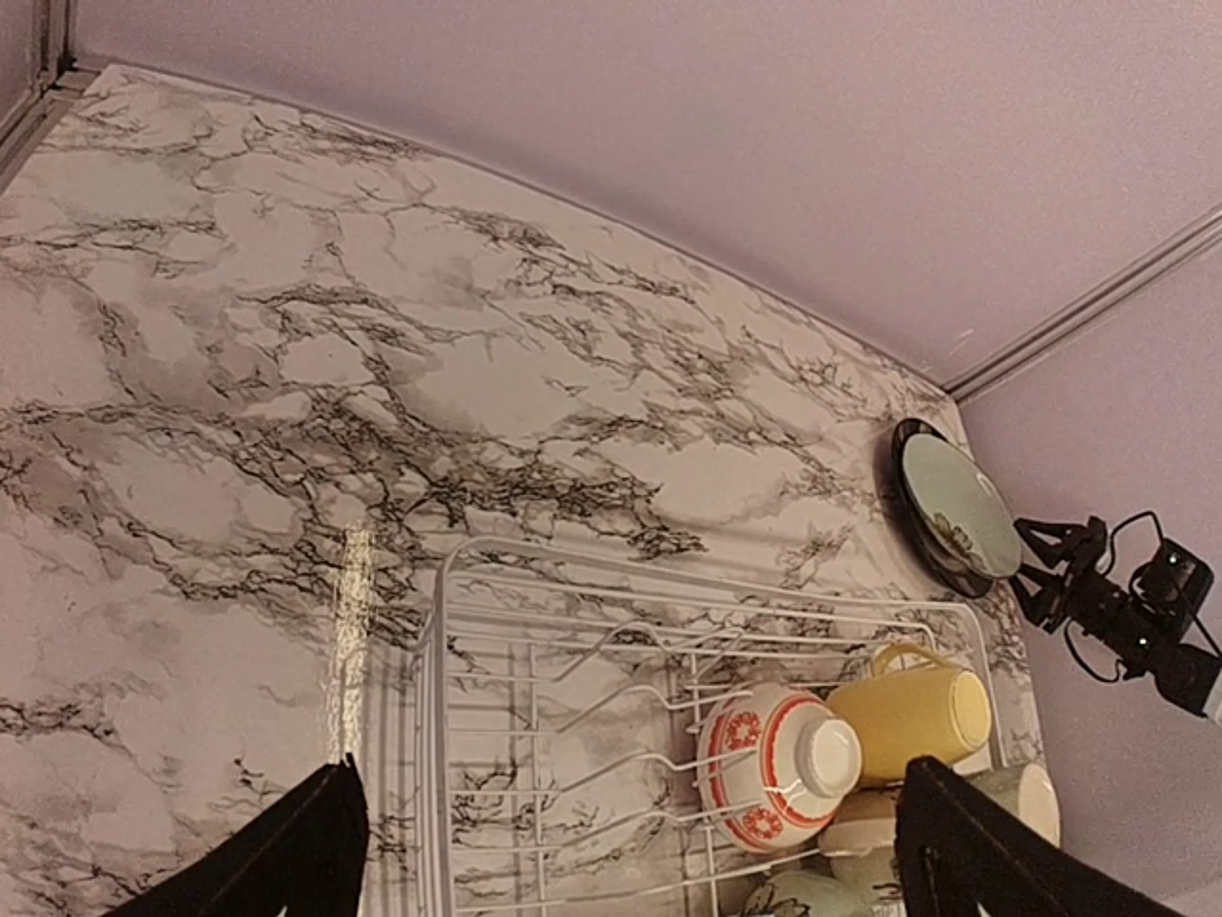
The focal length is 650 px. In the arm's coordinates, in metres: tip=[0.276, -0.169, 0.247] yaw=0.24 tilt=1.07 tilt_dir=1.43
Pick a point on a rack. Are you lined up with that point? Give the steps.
Rack: pixel (569, 673)
Going straight down, the gripper lands at: (353, 791)
Gap right in the picture ≈ 0.107 m
Gap up in the picture ≈ 0.075 m
Picture right, in the arm's axes = (cos(yaw), sin(yaw)) = (cos(0.24), sin(0.24)) = (0.971, 0.238)
Picture up, in the arm's axes = (-sin(yaw), cos(yaw)) = (-0.238, 0.971)
Move = gap right × picture right + gap up × picture up = 0.107 × (0.971, 0.238) + 0.075 × (-0.238, 0.971) = (0.086, 0.098) m
Target = tip + move = (0.276, -0.169) + (0.086, 0.098) = (0.362, -0.071) m
Distance to move = √(0.086² + 0.098²) = 0.130 m
Lined up (within 0.02 m)? 0.130 ≥ 0.02, so no
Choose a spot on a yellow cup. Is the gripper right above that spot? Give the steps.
Yellow cup: pixel (927, 707)
Going straight down, the gripper lands at: (353, 791)
Gap right in the picture ≈ 0.310 m
Gap up in the picture ≈ 0.049 m
Picture right, in the arm's axes = (cos(yaw), sin(yaw)) = (cos(0.24), sin(0.24)) = (0.971, 0.238)
Picture up, in the arm's axes = (-sin(yaw), cos(yaw)) = (-0.238, 0.971)
Move = gap right × picture right + gap up × picture up = 0.310 × (0.971, 0.238) + 0.049 × (-0.238, 0.971) = (0.289, 0.121) m
Target = tip + move = (0.276, -0.169) + (0.289, 0.121) = (0.565, -0.048) m
Distance to move = √(0.289² + 0.121²) = 0.313 m
Lined up (within 0.02 m)? 0.313 ≥ 0.02, so no
